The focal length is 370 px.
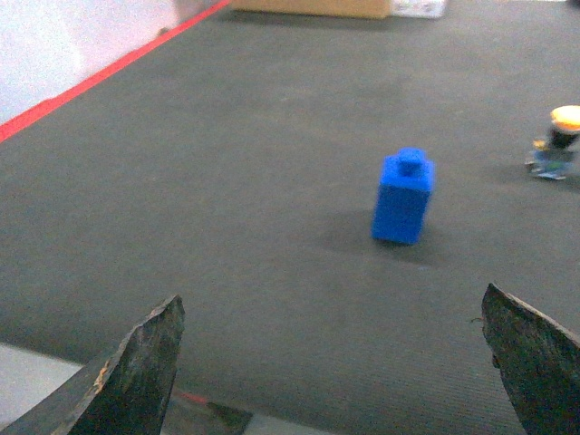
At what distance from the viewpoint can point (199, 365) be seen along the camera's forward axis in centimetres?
28.7

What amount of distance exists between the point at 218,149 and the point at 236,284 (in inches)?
9.54

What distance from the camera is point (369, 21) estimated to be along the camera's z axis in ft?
3.210

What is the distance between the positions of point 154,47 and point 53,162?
491 mm

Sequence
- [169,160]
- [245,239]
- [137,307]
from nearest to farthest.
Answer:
[137,307] → [245,239] → [169,160]

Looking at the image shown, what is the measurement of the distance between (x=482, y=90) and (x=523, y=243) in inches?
15.69

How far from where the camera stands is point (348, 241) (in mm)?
374

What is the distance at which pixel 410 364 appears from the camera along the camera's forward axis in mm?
281

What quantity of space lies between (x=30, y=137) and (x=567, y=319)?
2.352 feet

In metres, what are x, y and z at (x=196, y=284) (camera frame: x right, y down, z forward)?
(-0.095, 0.053, 0.340)

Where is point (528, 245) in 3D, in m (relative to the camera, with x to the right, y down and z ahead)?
(0.231, 0.018, 0.365)

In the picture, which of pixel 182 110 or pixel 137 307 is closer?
pixel 137 307

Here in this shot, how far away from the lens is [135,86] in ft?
2.262

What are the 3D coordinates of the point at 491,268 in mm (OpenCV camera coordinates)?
(182, 39, 345)

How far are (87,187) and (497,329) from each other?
1.599 feet

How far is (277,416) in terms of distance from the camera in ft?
0.855

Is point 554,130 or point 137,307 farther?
point 554,130

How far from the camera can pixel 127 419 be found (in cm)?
7.2

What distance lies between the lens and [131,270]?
355 mm

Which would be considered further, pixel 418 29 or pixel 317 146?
pixel 418 29

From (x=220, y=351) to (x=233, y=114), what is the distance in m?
0.413

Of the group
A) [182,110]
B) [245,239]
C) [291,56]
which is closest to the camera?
[245,239]

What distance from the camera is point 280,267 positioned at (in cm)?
35.2
